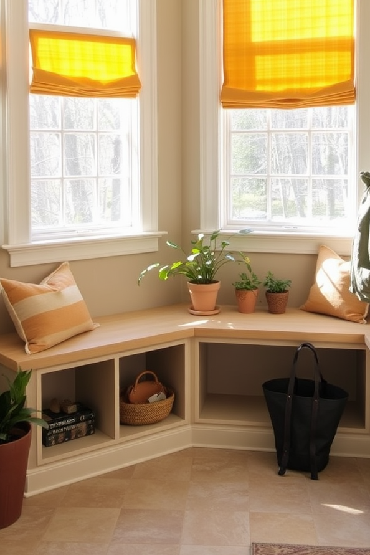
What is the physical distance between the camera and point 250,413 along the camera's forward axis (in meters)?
4.27

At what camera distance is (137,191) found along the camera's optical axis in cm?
464

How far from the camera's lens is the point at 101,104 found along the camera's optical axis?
4481 mm

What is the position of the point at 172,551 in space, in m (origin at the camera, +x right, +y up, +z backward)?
(-0.05, -1.12, -3.11)

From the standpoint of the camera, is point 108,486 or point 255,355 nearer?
point 108,486

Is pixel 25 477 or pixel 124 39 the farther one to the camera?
pixel 124 39

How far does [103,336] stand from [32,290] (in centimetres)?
45

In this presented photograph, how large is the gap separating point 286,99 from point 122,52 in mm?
1030

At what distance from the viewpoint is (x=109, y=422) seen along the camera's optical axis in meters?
3.97

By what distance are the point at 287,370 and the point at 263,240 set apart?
83 centimetres

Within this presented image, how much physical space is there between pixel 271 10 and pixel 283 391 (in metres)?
2.23

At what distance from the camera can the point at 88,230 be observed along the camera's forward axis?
4502 mm

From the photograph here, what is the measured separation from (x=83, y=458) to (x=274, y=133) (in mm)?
2189

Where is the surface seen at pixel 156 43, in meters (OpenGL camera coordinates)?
(-0.18, 1.45, -4.54)

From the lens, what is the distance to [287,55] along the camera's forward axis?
14.2 ft

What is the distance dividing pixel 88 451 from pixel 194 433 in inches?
25.9

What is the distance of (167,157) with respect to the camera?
4702 mm

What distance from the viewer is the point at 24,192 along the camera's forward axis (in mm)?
4152

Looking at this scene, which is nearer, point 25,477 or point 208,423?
point 25,477

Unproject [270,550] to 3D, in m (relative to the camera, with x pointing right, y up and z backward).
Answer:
(0.35, -1.12, -3.09)

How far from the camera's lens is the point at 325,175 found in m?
4.37
